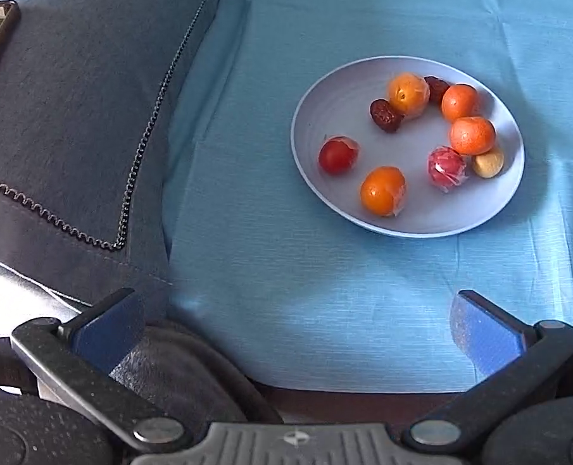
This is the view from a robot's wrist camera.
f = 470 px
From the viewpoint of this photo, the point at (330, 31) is 19 inches away.
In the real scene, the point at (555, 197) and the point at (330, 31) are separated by 11 inches, point to point.
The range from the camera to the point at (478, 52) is 18 inches.
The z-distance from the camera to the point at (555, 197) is 14 inches.
